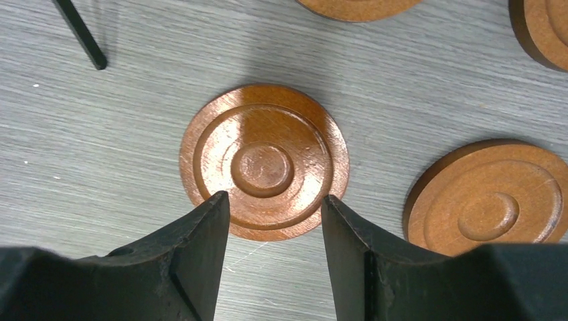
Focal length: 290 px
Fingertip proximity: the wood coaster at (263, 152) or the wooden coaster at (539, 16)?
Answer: wood coaster
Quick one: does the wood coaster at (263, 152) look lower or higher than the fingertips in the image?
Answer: higher
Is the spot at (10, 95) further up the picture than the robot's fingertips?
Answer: yes
